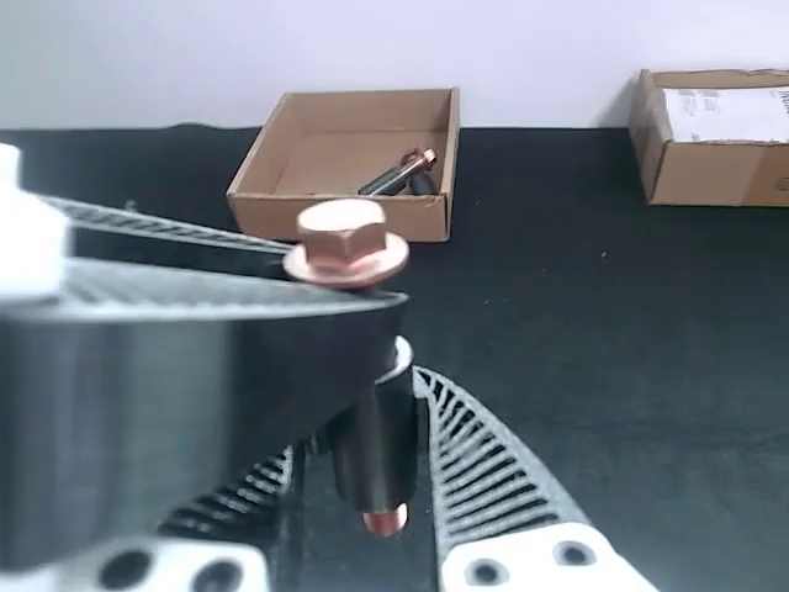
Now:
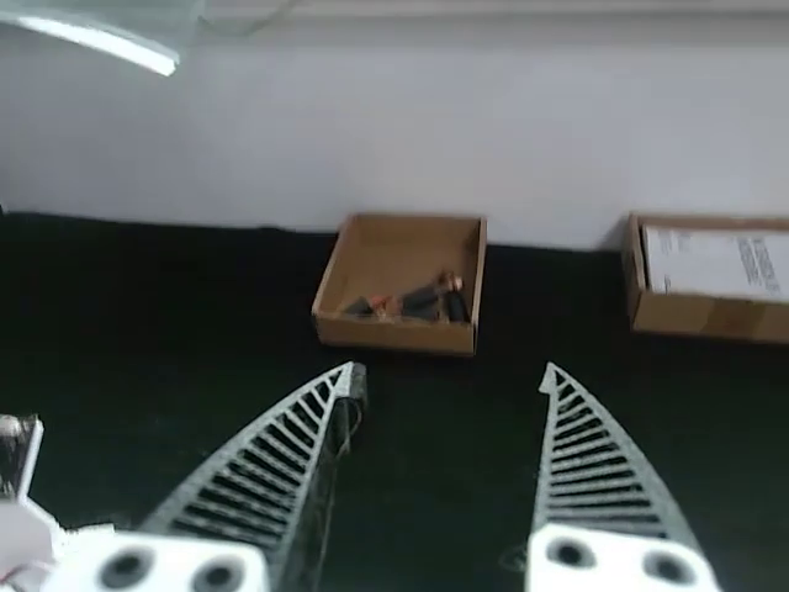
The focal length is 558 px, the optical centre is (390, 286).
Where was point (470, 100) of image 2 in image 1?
out of view
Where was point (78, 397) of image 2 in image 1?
out of view
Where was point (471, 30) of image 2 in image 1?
out of view
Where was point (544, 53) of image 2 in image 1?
out of view
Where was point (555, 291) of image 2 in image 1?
[548, 171]
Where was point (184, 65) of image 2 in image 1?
out of view
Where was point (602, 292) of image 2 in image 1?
[608, 169]
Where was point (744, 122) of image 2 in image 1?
out of view
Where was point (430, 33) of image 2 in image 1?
out of view
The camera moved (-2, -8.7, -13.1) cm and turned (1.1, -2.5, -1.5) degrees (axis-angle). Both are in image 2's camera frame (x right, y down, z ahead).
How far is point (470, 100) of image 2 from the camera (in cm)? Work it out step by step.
Same point in image 1: out of view, so can't triangulate
Depth ≈ 53.6 cm
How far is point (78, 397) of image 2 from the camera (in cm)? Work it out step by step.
Same point in image 1: out of view, so can't triangulate
Depth ≈ 55.3 cm
